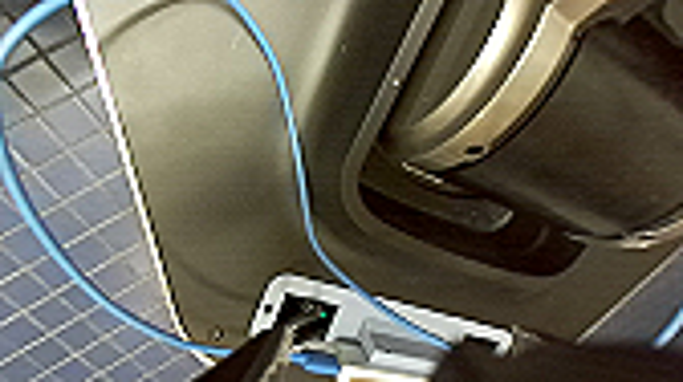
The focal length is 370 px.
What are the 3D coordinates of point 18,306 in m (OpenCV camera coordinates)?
(-0.477, 0.161, 0.543)

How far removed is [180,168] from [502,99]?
16.6 cm

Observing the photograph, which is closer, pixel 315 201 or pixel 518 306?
pixel 315 201

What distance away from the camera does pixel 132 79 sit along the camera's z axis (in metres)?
0.186

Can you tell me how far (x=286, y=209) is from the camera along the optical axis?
229 mm

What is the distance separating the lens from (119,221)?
53.8cm

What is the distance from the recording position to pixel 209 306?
0.229m

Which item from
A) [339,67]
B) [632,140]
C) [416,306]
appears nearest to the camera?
[632,140]

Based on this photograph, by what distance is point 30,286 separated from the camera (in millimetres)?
538

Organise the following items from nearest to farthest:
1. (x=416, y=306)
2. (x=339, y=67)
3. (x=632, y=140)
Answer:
(x=632, y=140)
(x=339, y=67)
(x=416, y=306)

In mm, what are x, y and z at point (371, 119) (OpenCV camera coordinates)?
(19, -43, 195)

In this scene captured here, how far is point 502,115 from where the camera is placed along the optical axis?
0.151 metres

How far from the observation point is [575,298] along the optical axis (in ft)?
1.076

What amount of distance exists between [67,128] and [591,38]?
1.863ft

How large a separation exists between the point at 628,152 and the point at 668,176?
3.5 centimetres

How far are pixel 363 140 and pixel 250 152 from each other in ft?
0.221

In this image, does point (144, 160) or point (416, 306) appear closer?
point (144, 160)

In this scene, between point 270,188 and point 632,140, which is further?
point 270,188

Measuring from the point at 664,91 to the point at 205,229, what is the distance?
0.241m

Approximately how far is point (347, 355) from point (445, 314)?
0.301 feet

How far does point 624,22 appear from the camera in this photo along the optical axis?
0.449ft

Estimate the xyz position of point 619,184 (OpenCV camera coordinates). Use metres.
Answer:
(0.142, -0.008, 0.181)

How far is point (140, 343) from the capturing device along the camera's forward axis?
618 mm
